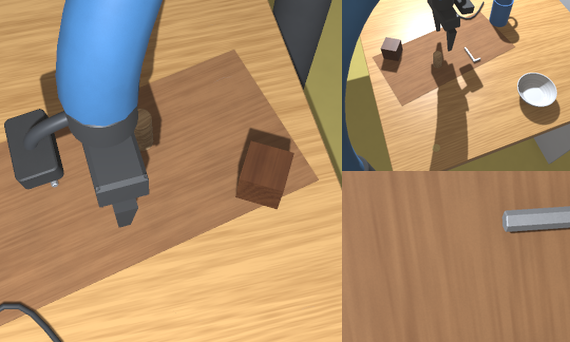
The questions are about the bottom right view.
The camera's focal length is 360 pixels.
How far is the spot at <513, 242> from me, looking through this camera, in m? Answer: 0.154 m
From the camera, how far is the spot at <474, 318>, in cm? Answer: 15.4 cm
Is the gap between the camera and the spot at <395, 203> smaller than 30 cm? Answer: yes
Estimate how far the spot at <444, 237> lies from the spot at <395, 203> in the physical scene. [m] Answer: 0.024 m
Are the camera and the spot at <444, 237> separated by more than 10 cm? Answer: yes
